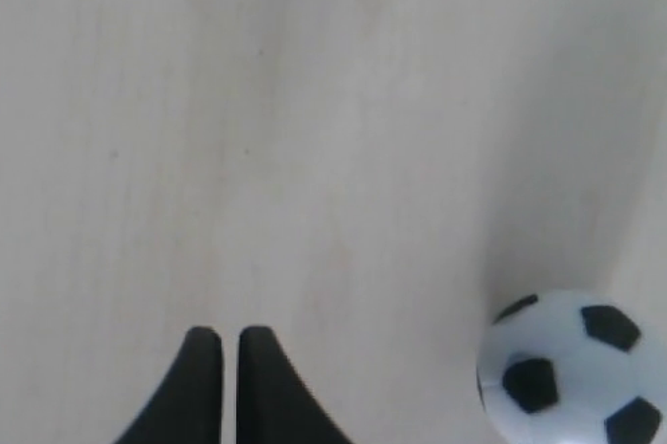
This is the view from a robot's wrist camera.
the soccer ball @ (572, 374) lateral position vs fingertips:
right: 5.9 centimeters
